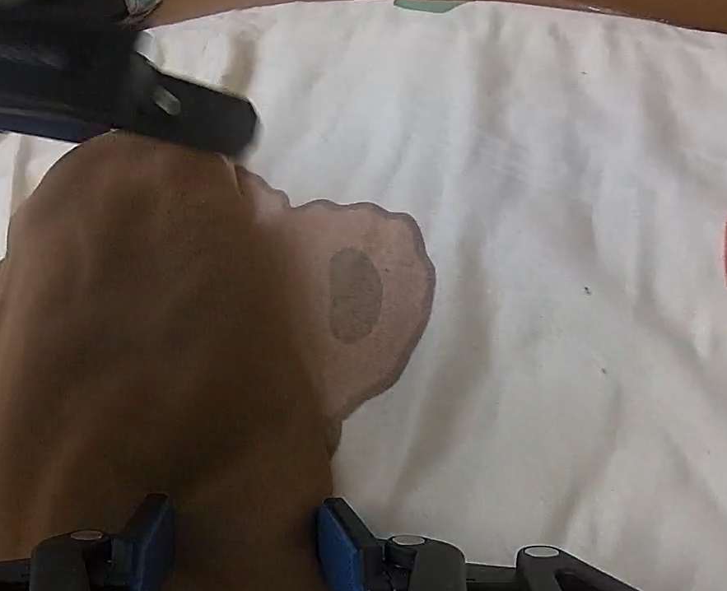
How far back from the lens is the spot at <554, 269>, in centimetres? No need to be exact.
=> 20
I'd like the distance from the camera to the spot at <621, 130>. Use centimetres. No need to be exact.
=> 22
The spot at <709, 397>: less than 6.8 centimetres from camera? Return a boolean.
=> False
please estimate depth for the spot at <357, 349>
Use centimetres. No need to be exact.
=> 20
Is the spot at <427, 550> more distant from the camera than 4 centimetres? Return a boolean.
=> True
